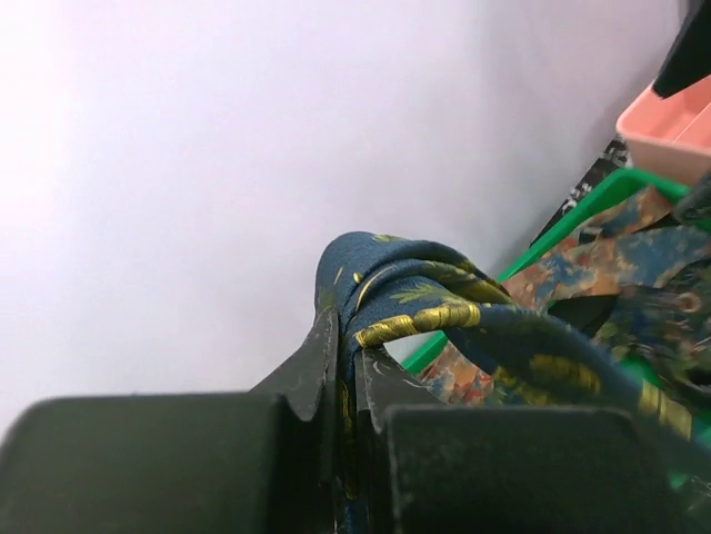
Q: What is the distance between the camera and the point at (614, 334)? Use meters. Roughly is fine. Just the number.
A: 0.43
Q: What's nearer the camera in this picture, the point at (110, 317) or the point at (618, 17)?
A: point at (110, 317)
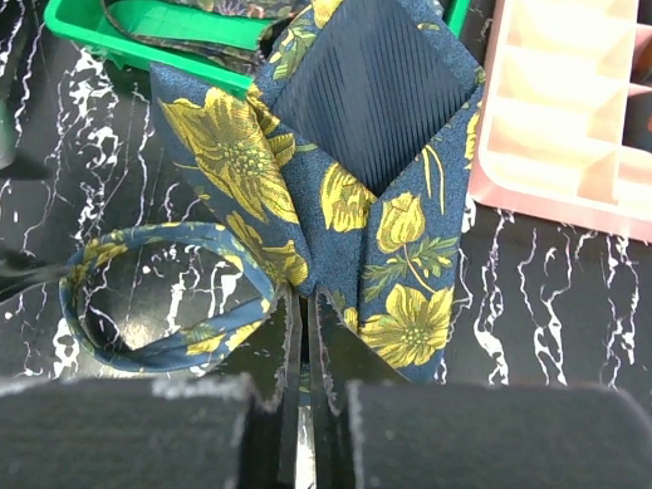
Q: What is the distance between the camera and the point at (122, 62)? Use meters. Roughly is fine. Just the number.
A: 0.49
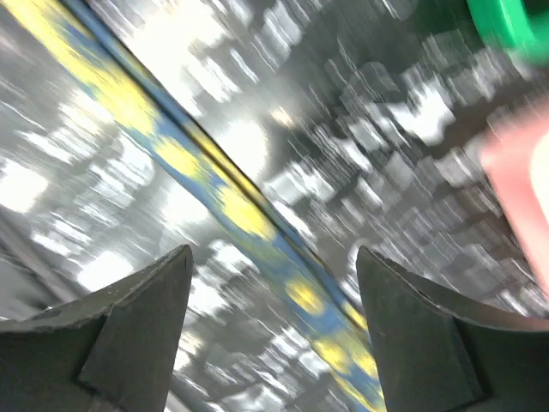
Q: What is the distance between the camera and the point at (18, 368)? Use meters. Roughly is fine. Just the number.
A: 0.05
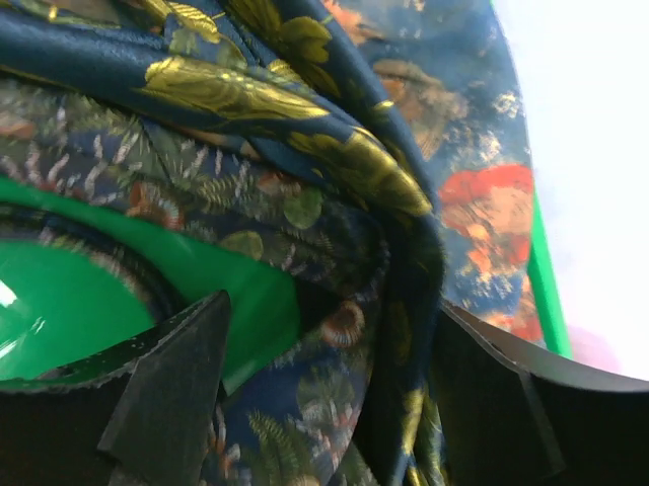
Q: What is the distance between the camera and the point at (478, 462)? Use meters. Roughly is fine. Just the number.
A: 0.09
